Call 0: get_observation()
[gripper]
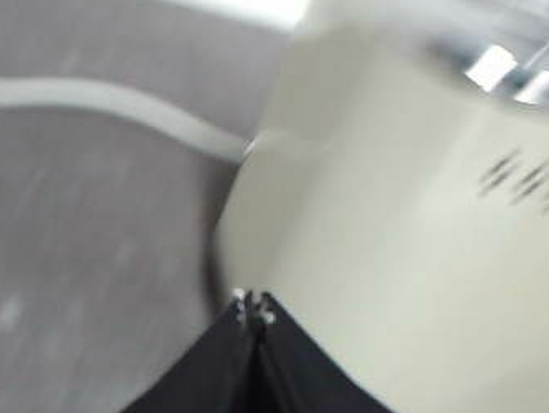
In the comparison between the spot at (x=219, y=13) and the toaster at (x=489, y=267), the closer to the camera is the toaster at (x=489, y=267).
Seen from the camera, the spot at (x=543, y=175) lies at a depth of 26 centimeters.
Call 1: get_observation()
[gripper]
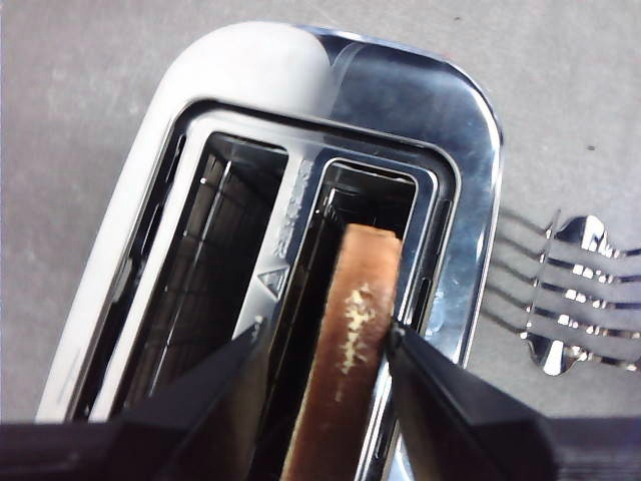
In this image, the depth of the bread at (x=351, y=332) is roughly 12 centimeters.
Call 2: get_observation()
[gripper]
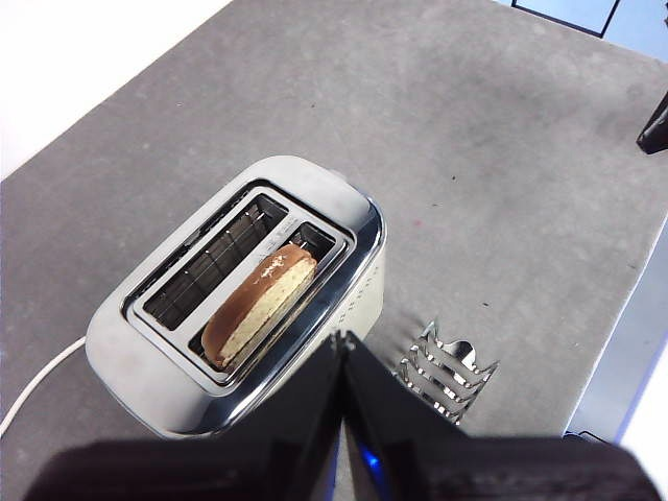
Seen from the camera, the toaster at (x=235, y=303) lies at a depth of 31 centimeters.
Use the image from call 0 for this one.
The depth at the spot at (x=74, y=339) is 33 centimeters.
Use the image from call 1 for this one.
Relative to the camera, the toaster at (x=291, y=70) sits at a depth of 19 centimeters.
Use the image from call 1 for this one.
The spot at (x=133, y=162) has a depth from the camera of 20 centimeters.
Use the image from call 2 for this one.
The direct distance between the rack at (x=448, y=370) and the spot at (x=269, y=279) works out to 28 centimeters.
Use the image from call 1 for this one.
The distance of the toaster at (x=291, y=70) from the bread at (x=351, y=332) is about 12 centimeters.
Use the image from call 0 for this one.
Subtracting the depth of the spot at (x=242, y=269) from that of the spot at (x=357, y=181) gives -7 centimeters.
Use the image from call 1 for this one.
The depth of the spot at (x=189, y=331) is 23 centimeters.
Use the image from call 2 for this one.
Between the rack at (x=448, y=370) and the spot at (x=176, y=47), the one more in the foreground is the rack at (x=448, y=370).
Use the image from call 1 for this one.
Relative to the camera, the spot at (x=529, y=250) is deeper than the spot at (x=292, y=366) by 15 centimeters.
